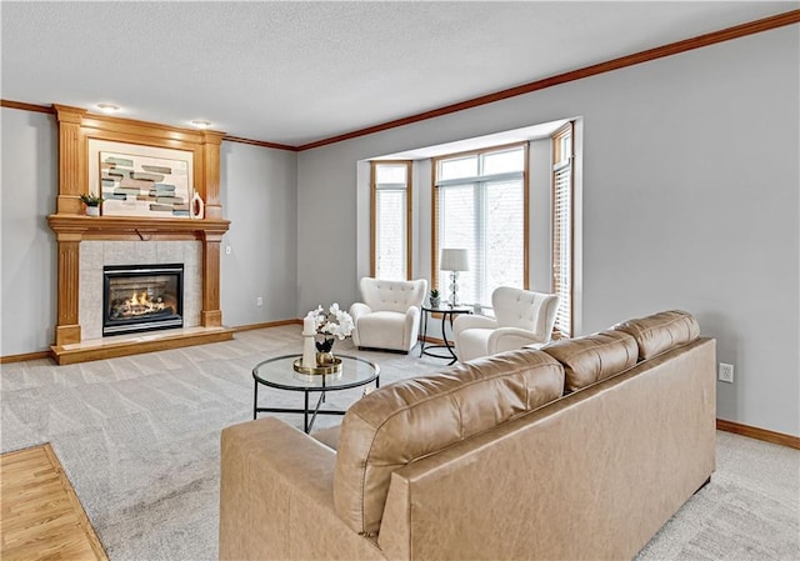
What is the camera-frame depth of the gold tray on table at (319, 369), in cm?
319.7
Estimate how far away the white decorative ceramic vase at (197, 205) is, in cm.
638.7
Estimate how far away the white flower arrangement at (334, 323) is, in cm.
329.5
